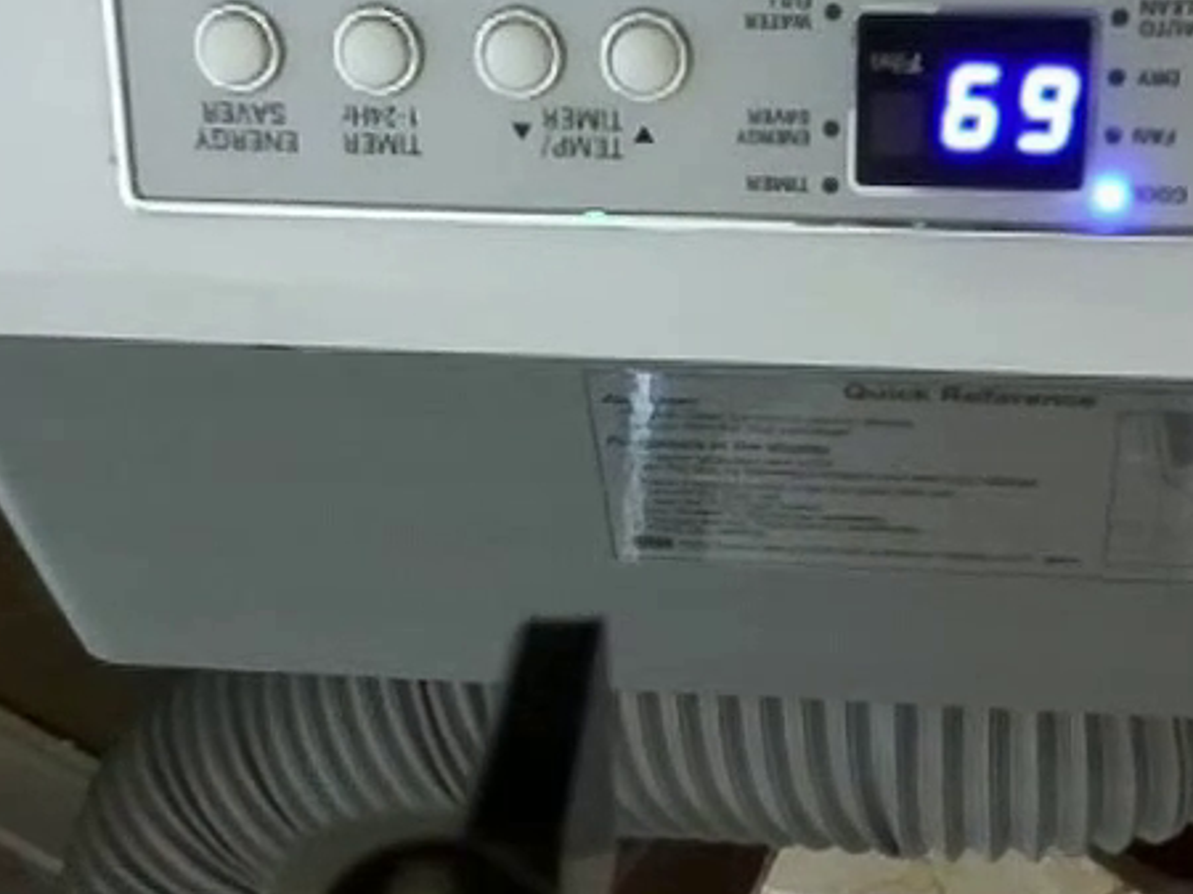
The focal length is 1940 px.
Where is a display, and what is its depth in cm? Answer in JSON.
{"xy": [968, 78], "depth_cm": 33.7}
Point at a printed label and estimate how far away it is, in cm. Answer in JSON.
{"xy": [770, 468], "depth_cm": 40.3}
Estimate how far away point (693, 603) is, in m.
0.437
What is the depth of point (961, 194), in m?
0.343
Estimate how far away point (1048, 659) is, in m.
0.439
